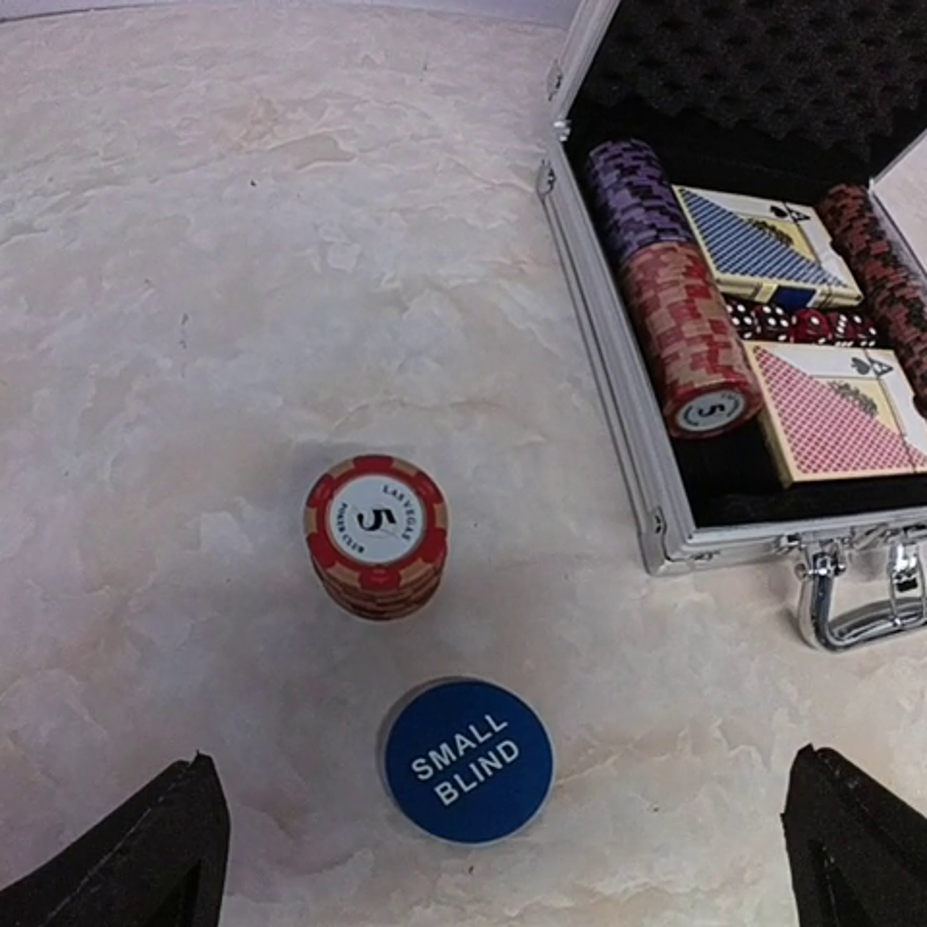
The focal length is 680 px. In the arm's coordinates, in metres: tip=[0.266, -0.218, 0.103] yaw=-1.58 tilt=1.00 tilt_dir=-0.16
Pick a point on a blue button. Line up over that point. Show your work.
Blue button: pixel (468, 752)
Where the gripper would land: (426, 812)
Error right in the image ≈ 0.012 m
Error up in the image ≈ 0.018 m
Image right, in the arm's axes = (cos(yaw), sin(yaw)) = (cos(-1.58), sin(-1.58)) = (-0.009, -1.000)
Image up, in the arm's axes = (-sin(yaw), cos(yaw)) = (1.000, -0.009)
Move = error right × image right + error up × image up = 0.012 × (-0.009, -1.000) + 0.018 × (1.000, -0.009) = (0.018, -0.012) m
Target = tip + move = (0.266, -0.218) + (0.018, -0.012) = (0.284, -0.230) m
Length of the move = √(0.018² + (-0.012)²) = 0.022 m
Lined up before the move (within 0.02 m)? 0.022 ≥ 0.02, so no
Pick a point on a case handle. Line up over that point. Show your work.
Case handle: pixel (902, 613)
Where the gripper would land: (426, 812)
Error right in the image ≈ 0.177 m
Error up in the image ≈ 0.058 m
Image right, in the arm's axes = (cos(yaw), sin(yaw)) = (cos(-1.58), sin(-1.58)) = (-0.009, -1.000)
Image up, in the arm's axes = (-sin(yaw), cos(yaw)) = (1.000, -0.009)
Move = error right × image right + error up × image up = 0.177 × (-0.009, -1.000) + 0.058 × (1.000, -0.009) = (0.056, -0.178) m
Target = tip + move = (0.266, -0.218) + (0.056, -0.178) = (0.322, -0.396) m
Length of the move = √(0.056² + (-0.178)²) = 0.187 m
Lined up before the move (within 0.02 m)? 0.187 ≥ 0.02, so no
